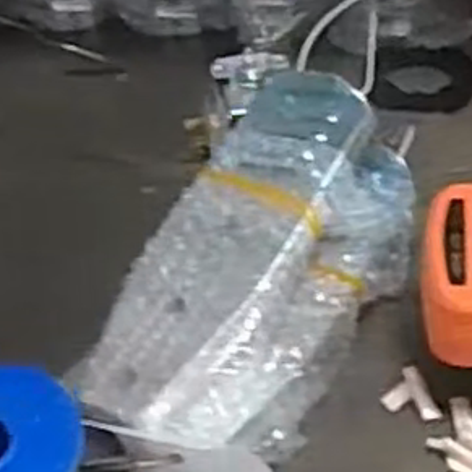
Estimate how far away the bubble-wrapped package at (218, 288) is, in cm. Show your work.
Edges: (359, 91), (139, 439)
Real span ≈ 16.7 cm
Span in the image = √((359 - 139)² + (439 - 91)²) = 412 px
Focal length ≈ 1030 px
Distance = focal length · real span / span in the image = 1030 · 16.7 / 412 = 41.8 cm
